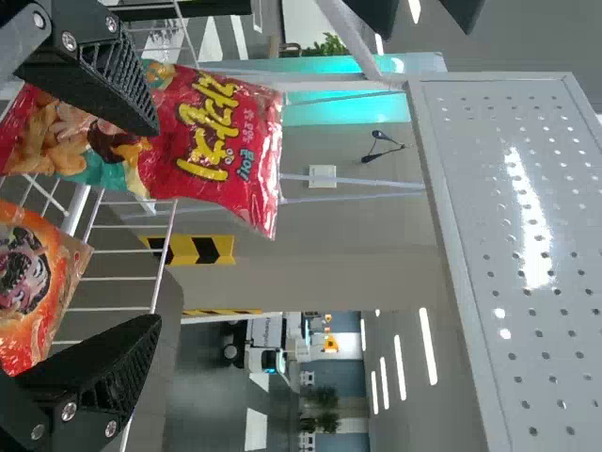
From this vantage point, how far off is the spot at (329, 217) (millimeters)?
~1542 millimeters.

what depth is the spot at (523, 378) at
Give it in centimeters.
~26.3 centimeters.

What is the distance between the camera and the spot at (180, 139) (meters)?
~0.305 meters.

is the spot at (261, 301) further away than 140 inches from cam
No.

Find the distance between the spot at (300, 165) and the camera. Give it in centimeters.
~167.8 centimeters.

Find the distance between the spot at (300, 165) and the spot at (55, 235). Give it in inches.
~57.3 inches.

